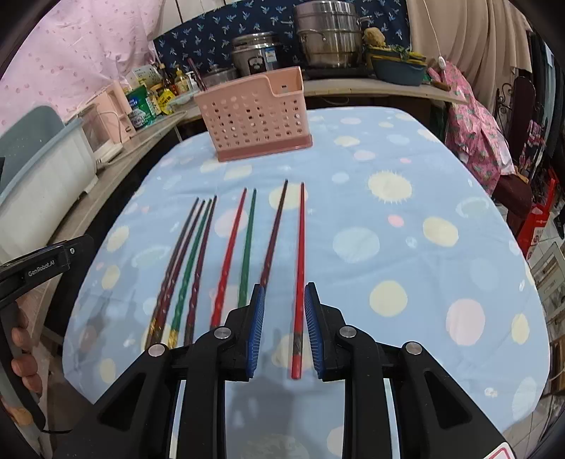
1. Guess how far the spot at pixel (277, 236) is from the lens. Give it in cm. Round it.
25 cm
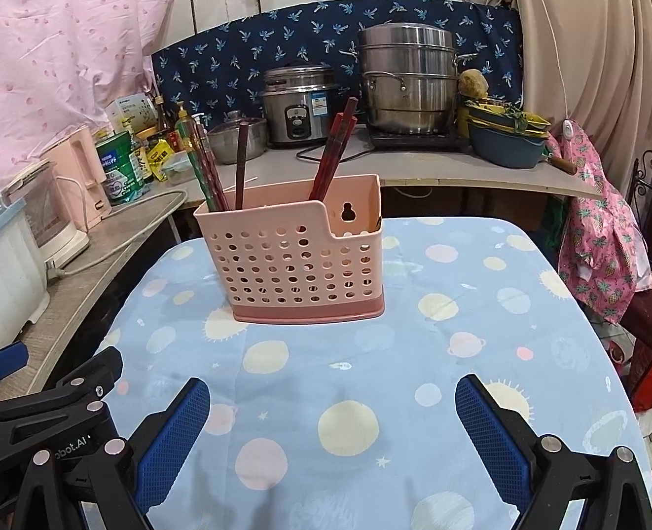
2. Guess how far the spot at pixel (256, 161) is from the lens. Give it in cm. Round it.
84 cm
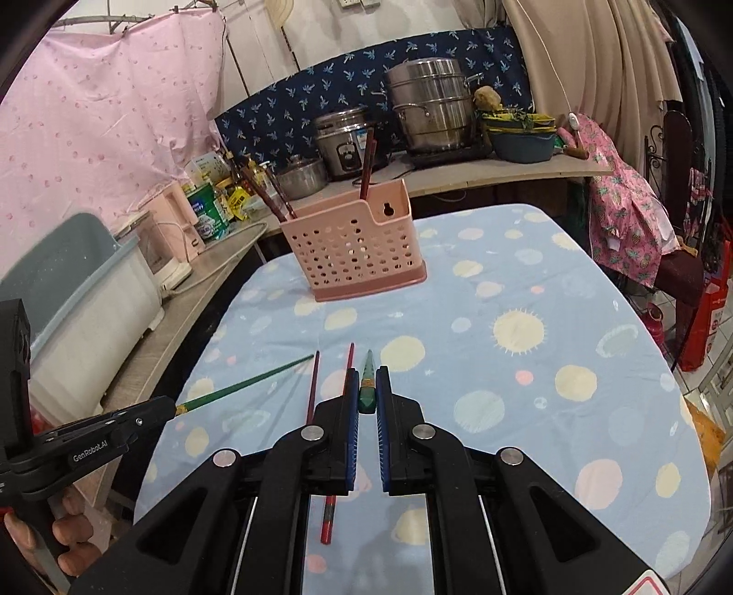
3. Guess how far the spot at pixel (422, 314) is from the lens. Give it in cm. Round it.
37 cm
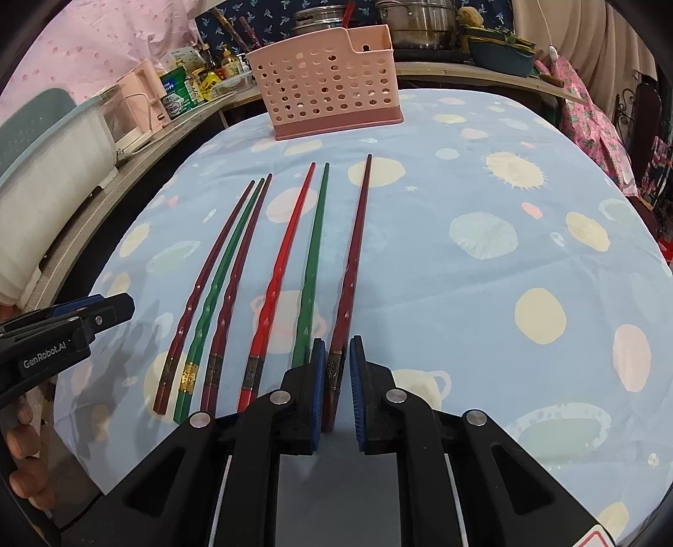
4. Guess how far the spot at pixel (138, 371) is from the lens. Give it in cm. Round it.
15 cm
